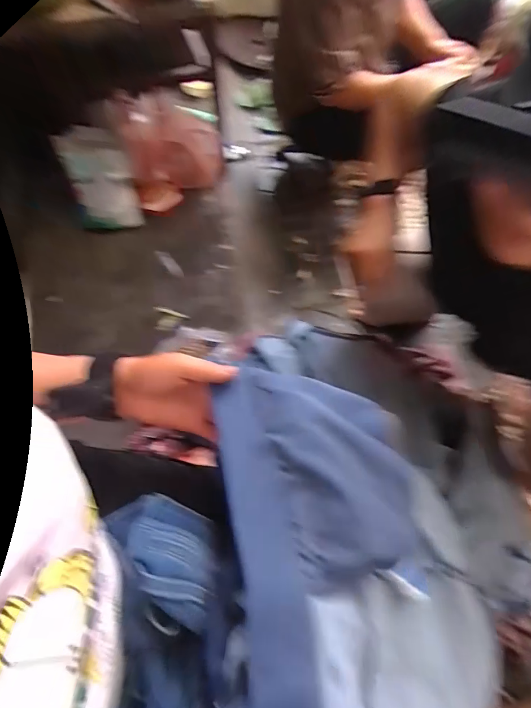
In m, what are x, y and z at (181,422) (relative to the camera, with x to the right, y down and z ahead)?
(-0.089, 0.073, 0.424)

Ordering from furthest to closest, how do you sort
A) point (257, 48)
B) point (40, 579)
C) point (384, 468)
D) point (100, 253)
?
1. point (257, 48)
2. point (100, 253)
3. point (384, 468)
4. point (40, 579)

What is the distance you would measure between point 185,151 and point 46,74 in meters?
0.357

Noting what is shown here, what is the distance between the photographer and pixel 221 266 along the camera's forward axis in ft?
3.579

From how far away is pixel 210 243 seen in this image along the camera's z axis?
110.8 centimetres

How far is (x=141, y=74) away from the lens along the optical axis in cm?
87.8

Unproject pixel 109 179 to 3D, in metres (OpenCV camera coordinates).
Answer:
(-0.411, -0.460, 1.050)

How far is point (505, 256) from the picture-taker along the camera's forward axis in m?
0.370

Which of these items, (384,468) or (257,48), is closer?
(384,468)

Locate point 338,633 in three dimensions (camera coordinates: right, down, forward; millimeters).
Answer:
(53, 201, 286)

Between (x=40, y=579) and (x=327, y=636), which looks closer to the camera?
(x=40, y=579)

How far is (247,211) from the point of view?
1.275 metres

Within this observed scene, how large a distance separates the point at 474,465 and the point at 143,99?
1.051m

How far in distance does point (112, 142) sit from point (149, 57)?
25.2cm

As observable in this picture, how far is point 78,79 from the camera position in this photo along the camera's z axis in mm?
946

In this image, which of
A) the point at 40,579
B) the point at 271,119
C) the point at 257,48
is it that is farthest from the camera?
the point at 257,48

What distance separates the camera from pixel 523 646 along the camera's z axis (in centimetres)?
79.4

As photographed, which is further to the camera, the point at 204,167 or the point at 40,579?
the point at 204,167

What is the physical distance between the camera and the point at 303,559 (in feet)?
1.019

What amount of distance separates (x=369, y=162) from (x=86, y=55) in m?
0.749

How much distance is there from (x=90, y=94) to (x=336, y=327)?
0.842 meters

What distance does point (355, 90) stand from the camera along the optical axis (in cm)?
85.0

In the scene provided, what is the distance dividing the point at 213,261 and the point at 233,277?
69 millimetres
